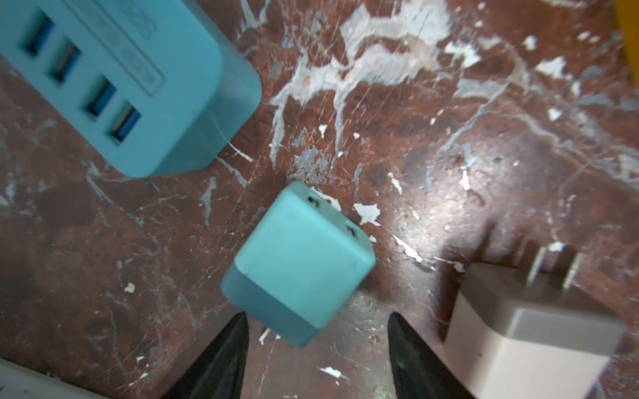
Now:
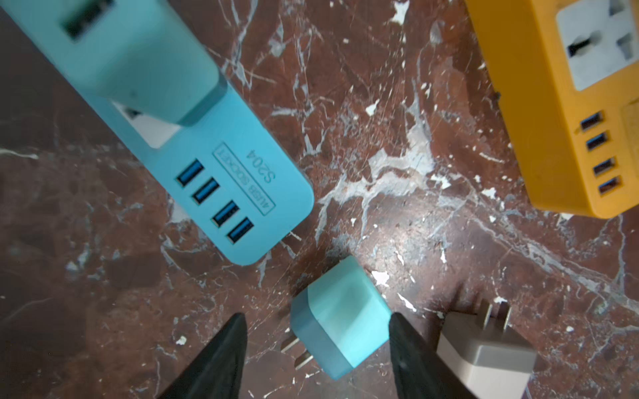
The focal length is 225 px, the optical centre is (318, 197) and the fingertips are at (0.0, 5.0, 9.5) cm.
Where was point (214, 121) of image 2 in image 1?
out of view
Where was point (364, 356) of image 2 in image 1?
[330, 312]
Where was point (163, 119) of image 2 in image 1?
out of view
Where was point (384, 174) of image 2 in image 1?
[367, 49]
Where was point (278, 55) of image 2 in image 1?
out of view
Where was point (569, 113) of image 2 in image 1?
out of view
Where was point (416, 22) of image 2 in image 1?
out of view
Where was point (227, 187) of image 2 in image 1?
[90, 51]
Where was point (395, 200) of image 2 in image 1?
[386, 92]
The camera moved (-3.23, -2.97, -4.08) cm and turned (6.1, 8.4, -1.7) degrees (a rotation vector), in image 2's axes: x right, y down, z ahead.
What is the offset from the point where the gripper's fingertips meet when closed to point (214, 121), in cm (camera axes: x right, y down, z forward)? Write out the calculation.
Match in image 1: out of view, so can't triangulate
Depth by eye ≈ 9.4 cm
Right of the camera ≈ -4.4 cm
Down from the camera ≈ -3.0 cm
Offset = (right, down, depth) − fingertips = (-4.4, -3.0, 9.4) − (0.0, 5.0, 9.5) = (-4.4, -8.0, -0.1) cm
Is that point where the fingertips would close? no
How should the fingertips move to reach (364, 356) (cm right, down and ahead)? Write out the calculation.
Match in image 1: (330, 312)
Lens distortion: small
With the camera's turn undone = (330, 312) rotated by (-6.1, -8.4, 1.7) degrees = (293, 345)
Disparity in x = 293 − 364 = -71 px
Pixels from centre = 293 − 318 = -25 px
Depth = (focal length × move right − pixels from centre × move ahead) ÷ disparity = (225 × (-3.23) − (-25) × (-4.08)) ÷ (-71) = (-726.75 − 102) ÷ (-71) = -828.75 ÷ (-71) = 11.7 cm
Right of the camera ≈ 2.4 cm
Down from the camera ≈ 7.7 cm
Offset = (right, down, depth) − fingertips = (2.4, 7.7, 11.7) − (0.0, 5.0, 9.5) = (2.4, 2.7, 2.2) cm
Is that point where the fingertips would close? no
